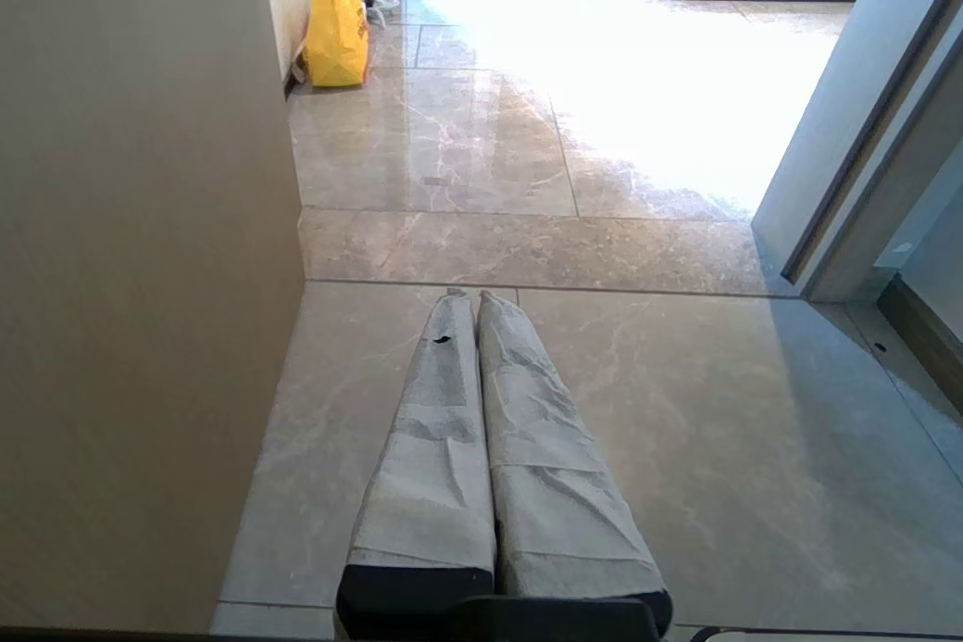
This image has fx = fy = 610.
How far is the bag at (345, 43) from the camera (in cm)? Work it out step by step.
True size ≈ 17.8 cm
Endpoints: (306, 43), (368, 43)
Size in the image = 368 − 306 = 62 px
Depth = focal length × true size ÷ size in the image = 610 × 17.8 ÷ 62 = 175.1 cm
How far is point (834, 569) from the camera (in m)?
0.76
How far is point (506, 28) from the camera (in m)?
2.16
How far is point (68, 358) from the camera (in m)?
0.42
